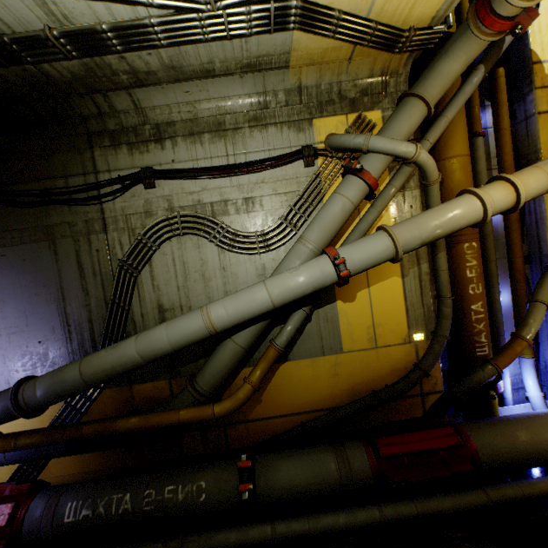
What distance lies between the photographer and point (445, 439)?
436 cm

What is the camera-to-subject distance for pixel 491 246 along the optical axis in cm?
544

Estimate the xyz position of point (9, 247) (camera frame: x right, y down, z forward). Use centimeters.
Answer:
(-494, -50, 517)

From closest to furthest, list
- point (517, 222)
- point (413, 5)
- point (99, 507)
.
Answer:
point (413, 5)
point (99, 507)
point (517, 222)

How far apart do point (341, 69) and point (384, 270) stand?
3.71 m

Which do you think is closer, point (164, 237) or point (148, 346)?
point (148, 346)

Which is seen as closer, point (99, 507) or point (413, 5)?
point (413, 5)

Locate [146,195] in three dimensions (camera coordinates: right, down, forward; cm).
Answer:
(-239, -146, 519)

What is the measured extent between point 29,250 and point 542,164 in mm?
8795

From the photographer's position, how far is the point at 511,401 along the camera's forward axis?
5594 millimetres

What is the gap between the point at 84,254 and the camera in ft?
17.1

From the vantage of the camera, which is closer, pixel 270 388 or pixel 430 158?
pixel 430 158

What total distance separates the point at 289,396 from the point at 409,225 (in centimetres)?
378

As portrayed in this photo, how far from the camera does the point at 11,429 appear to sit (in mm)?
5311

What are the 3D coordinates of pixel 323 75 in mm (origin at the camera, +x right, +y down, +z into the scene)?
(886, -3560, 4981)

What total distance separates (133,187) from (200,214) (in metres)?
1.36

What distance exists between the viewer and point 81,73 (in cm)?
420

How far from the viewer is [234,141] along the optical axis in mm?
5189

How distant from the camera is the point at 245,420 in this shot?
214 inches

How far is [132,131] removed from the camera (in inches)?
202

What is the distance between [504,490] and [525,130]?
6.38 m

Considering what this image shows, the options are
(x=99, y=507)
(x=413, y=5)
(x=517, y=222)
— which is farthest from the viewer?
(x=517, y=222)

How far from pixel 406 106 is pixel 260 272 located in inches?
146
